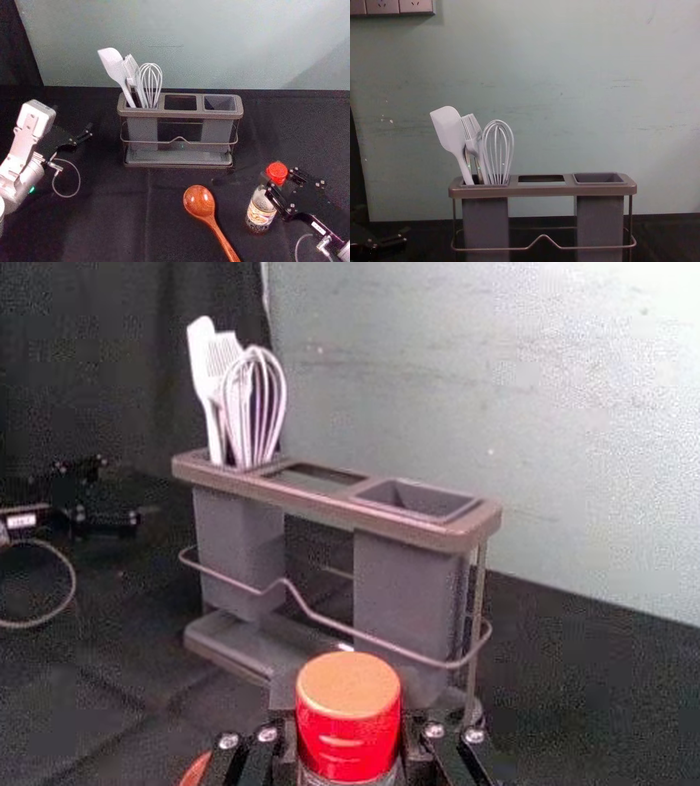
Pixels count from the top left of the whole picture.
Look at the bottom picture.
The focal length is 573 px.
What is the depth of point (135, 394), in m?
0.97
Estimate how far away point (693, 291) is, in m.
0.66
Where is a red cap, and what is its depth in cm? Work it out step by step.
Position in the image: (348, 715)
Opposite edges: (349, 651), (349, 783)
Apparent size = 783 - 651 = 132 px
Actual size: about 2.9 cm
Depth = focal length * actual size / apparent size = 573 * 2.9 / 132 = 12.6 cm
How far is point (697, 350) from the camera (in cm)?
67.3
